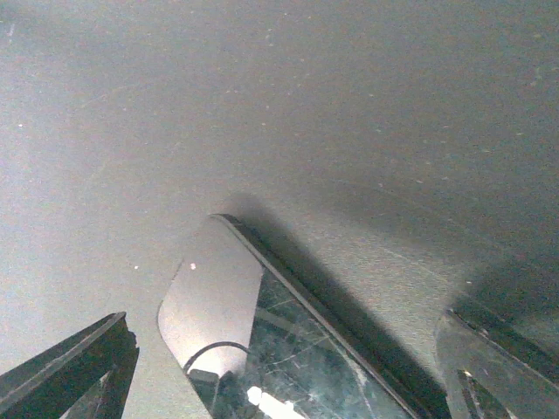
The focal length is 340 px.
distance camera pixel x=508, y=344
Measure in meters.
0.070 m
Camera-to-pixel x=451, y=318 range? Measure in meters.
0.087 m
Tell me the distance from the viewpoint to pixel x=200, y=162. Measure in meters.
0.164 m
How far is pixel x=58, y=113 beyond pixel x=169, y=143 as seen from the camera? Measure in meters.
0.087 m
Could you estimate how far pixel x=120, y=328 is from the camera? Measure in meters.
0.086 m
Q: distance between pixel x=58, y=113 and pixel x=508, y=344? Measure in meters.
0.313 m
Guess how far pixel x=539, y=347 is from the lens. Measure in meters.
0.086 m
